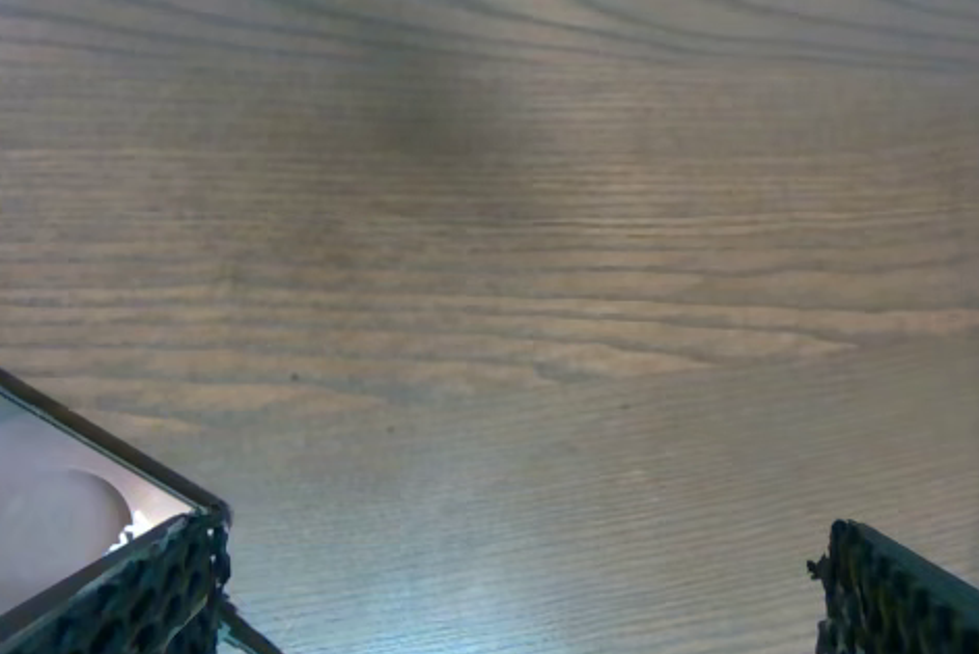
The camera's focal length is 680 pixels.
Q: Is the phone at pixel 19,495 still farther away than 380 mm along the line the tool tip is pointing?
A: nope
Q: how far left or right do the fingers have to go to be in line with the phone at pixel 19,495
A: left by 0.221 m
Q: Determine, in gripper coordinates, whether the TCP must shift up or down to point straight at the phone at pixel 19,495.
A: down
